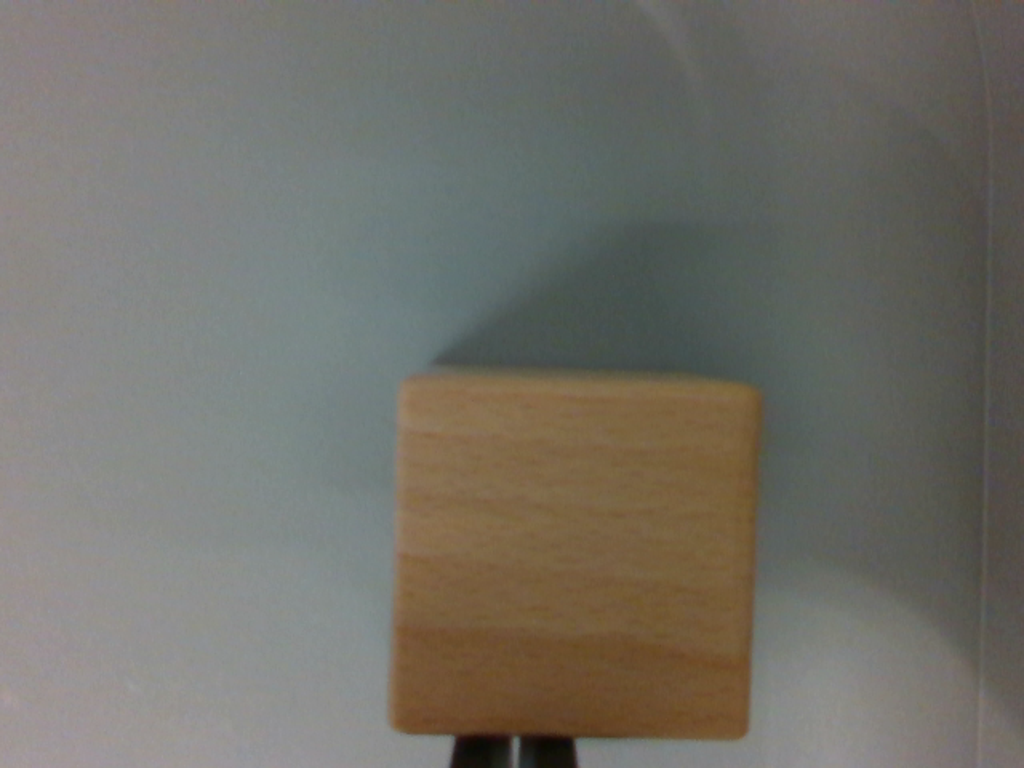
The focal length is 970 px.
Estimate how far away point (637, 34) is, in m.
0.15
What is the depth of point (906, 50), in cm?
15.2
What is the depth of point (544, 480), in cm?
11.6
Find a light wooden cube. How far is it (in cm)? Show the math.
Location: (573, 552)
Endpoints: (395, 550), (755, 560)
Apparent size = √((755 - 395)² + (560 - 550)²) = 360 px
Actual size ≈ 4.3 cm
Distance from the camera = focal length × actual size / apparent size = 970 × 4.3 / 360 = 11.6 cm
